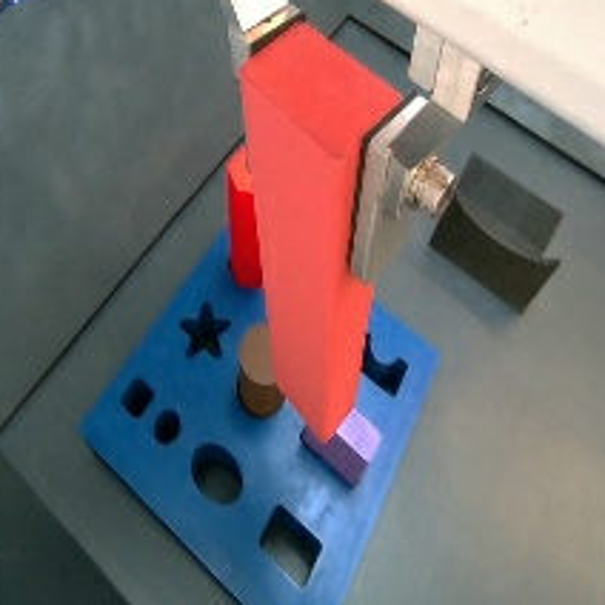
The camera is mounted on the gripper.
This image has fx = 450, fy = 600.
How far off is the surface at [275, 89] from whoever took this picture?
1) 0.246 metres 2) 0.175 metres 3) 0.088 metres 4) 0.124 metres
4
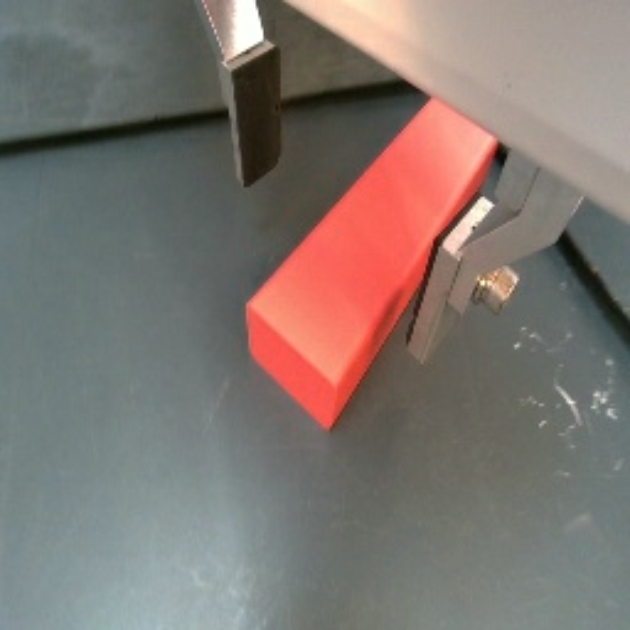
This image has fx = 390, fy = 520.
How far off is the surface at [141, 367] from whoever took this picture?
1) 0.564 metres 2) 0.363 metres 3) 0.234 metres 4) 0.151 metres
4
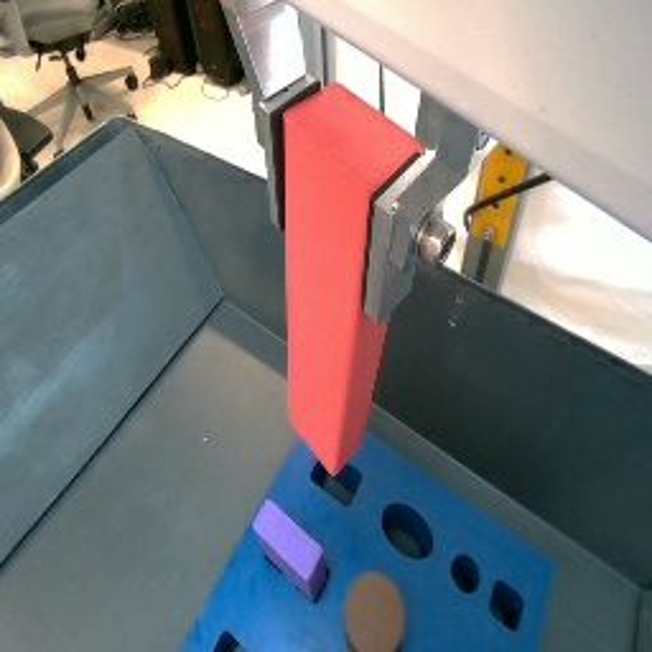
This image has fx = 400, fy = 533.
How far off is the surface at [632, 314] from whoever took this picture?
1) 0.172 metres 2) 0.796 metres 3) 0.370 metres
3
